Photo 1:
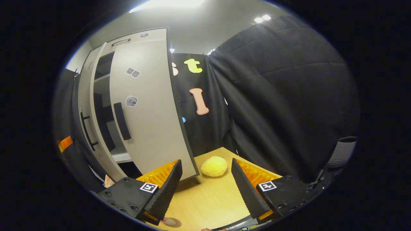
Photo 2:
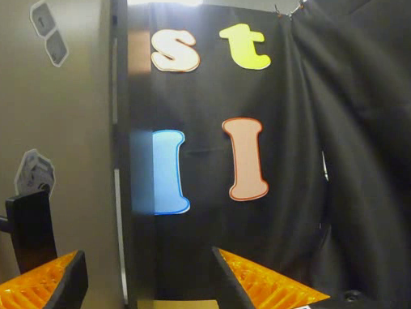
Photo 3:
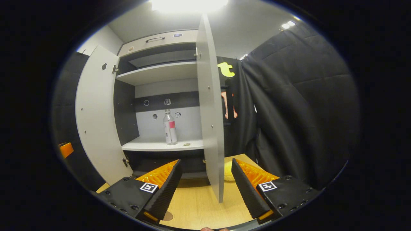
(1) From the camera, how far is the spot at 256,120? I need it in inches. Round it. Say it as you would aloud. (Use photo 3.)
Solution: Forty-one inches.
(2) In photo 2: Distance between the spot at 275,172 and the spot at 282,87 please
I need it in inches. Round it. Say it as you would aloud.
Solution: Fifteen inches.
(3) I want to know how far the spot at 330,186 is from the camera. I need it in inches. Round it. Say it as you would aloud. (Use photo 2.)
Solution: Thirty-four inches.
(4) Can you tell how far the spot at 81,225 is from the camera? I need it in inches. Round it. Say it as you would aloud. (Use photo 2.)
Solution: Eight inches.
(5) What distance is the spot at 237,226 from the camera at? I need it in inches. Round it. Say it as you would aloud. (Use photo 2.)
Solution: Thirty-three inches.
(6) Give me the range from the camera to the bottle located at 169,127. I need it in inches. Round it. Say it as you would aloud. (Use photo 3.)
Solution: Seventeen inches.
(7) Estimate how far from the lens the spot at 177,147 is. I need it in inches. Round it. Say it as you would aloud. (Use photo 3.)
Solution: Seventeen inches.
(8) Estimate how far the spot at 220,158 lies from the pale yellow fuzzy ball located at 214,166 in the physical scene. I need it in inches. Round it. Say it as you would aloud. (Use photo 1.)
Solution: Three inches.
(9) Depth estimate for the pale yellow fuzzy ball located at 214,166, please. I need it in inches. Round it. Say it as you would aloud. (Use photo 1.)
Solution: Twenty-four inches.
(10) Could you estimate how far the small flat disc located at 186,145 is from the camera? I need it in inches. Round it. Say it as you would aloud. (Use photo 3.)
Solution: Nineteen inches.
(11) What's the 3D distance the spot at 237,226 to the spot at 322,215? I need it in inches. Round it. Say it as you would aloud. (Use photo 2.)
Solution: Fourteen inches.
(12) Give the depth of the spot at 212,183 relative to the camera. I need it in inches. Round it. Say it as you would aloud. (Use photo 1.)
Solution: Twenty-one inches.
